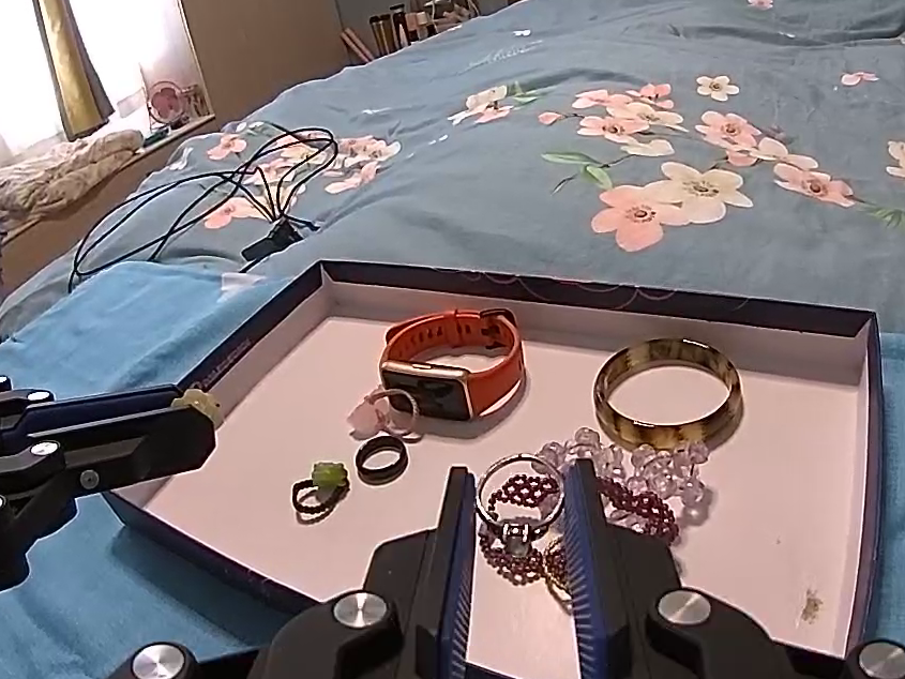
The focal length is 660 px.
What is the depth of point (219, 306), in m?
0.402
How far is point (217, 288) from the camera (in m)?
0.441
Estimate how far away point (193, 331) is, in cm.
37.7
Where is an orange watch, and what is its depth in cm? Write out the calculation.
Position in the image: (449, 393)
Endpoints: (380, 365), (524, 365)
Size in pixels = 524 - 380 = 144 px
True size ≈ 6.3 cm
Distance from the camera = focal length * true size / size in pixels = 660 * 6.3 / 144 = 28.9 cm
